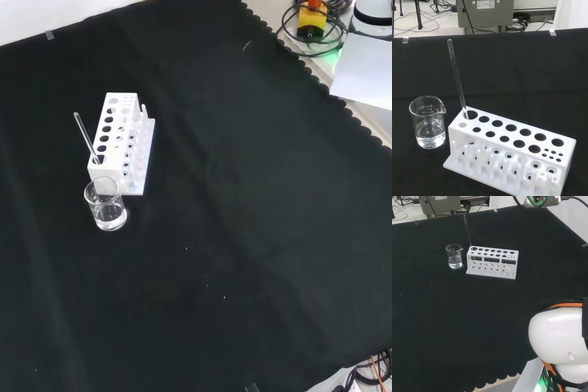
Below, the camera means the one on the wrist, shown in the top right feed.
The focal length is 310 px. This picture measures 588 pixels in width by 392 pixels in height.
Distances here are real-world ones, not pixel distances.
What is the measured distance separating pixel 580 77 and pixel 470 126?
0.418 m

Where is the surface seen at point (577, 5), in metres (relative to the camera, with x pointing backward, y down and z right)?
(-1.747, -0.505, 0.472)

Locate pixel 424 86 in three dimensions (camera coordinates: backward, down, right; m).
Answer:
(-0.836, -0.031, -0.178)

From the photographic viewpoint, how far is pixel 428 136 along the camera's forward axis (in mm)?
641

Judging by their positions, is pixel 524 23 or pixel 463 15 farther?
pixel 524 23

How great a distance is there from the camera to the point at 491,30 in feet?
8.852

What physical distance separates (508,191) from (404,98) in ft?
1.241

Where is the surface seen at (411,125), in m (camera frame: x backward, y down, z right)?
(-0.716, 0.066, -0.183)

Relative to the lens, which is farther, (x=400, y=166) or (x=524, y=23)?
(x=524, y=23)

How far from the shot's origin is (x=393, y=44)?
1.016 meters

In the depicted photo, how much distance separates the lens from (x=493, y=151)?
0.568 meters

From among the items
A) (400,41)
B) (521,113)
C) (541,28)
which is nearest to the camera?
(521,113)

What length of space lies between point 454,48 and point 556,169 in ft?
1.918

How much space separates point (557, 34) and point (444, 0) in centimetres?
237.0

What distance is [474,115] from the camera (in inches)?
24.35

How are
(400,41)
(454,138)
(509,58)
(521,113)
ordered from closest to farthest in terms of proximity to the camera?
(454,138) → (521,113) → (509,58) → (400,41)

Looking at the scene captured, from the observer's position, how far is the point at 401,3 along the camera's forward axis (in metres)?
3.172

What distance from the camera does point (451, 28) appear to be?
2.749 meters

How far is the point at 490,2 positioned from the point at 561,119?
1.867 metres

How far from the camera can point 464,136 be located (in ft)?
1.918

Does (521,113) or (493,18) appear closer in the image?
(521,113)

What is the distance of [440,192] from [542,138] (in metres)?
0.217

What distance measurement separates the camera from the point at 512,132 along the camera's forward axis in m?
0.577
